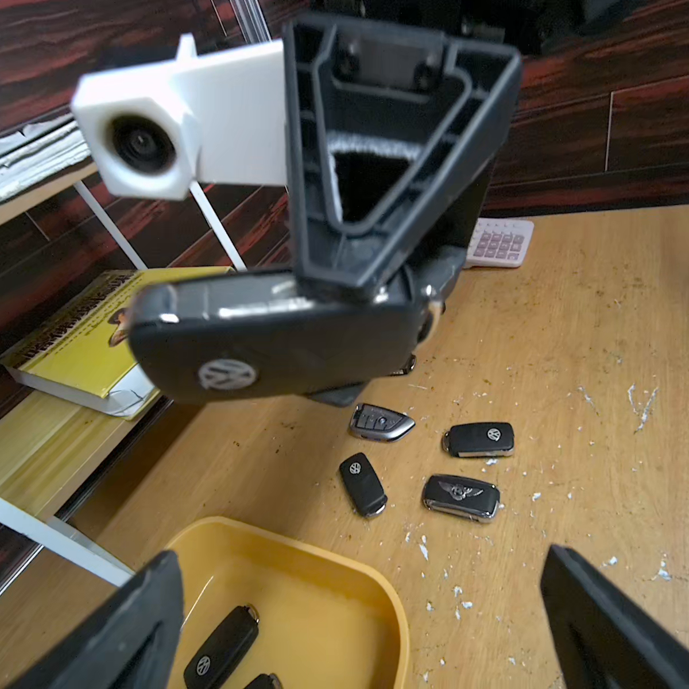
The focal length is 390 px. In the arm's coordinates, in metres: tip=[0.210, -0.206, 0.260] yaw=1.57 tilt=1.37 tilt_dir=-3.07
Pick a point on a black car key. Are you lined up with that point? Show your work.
Black car key: at (357, 472)
Going straight down, the gripper lands: below the picture
Error right in the picture ≈ -0.081 m
Error up in the picture ≈ 0.199 m
Picture right, in the arm's axes = (cos(yaw), sin(yaw)) = (cos(1.57), sin(1.57)) = (0.001, 1.000)
Picture up, in the arm's axes = (-sin(yaw), cos(yaw)) = (-1.000, 0.001)
Move = error right * picture right + error up * picture up = -0.081 * (0.001, 1.000) + 0.199 * (-1.000, 0.001) = (-0.199, -0.081) m
Target = tip + move = (0.210, -0.206) + (-0.199, -0.081) = (0.011, -0.287) m
Distance to move = sqrt((-0.199)^2 + (-0.081)^2) = 0.215 m
Lined up (within 0.02 m)? 0.215 >= 0.02, so no
